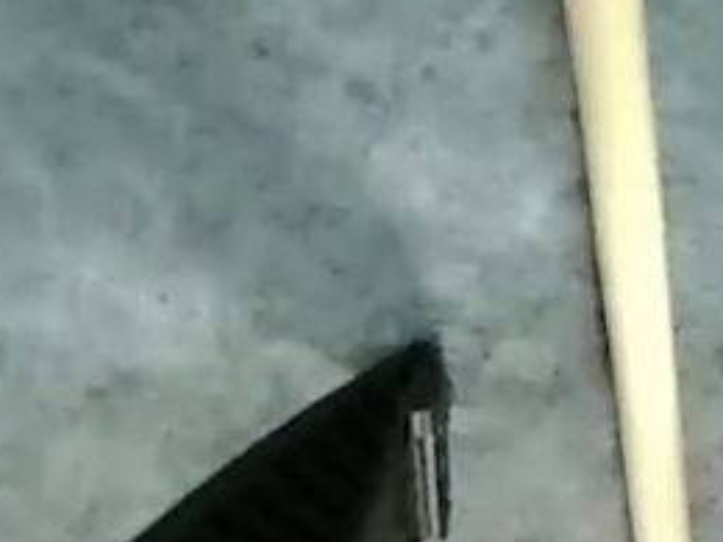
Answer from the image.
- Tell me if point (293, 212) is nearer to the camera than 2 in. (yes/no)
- No.
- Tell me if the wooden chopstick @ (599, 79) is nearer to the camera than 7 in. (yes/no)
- Yes.
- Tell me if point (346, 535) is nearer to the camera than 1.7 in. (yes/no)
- No.
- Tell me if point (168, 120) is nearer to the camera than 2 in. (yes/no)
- No.
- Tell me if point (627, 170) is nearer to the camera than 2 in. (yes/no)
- No.
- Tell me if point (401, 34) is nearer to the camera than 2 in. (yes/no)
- No.
